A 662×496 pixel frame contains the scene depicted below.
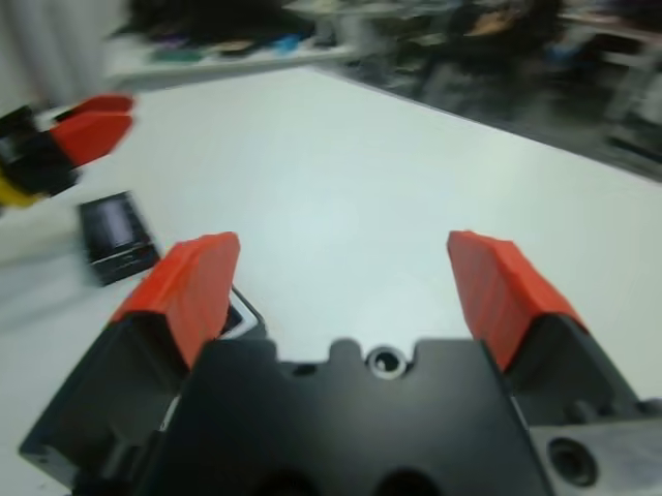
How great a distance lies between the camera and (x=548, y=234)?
0.330 meters

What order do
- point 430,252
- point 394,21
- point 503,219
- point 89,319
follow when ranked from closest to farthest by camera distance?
point 89,319
point 430,252
point 503,219
point 394,21

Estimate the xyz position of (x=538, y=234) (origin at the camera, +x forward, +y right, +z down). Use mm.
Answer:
(330, 211, -36)

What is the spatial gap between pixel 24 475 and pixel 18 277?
0.185m

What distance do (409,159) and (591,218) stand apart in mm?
236

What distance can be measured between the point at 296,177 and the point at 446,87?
2.171m

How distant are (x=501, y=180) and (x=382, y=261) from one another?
0.802ft

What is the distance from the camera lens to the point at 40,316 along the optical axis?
23.3 centimetres

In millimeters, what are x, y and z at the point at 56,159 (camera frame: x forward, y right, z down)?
(241, -227, -86)

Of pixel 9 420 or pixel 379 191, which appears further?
pixel 379 191

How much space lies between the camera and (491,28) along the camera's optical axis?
5.910 ft

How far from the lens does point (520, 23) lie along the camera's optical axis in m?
1.733

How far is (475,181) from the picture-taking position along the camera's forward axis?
0.411 meters

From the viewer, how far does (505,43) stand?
5.927ft

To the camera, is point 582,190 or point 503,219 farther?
point 582,190

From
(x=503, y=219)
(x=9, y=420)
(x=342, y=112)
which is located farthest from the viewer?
(x=342, y=112)

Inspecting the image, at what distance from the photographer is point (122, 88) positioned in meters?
0.667

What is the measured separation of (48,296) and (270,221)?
19.7 centimetres

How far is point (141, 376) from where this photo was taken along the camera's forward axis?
72mm

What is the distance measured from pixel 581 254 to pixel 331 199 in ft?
0.878

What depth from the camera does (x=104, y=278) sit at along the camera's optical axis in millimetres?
256

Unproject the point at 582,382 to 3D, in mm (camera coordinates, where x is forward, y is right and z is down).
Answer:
(64, 50, 24)

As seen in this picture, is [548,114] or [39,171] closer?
[39,171]
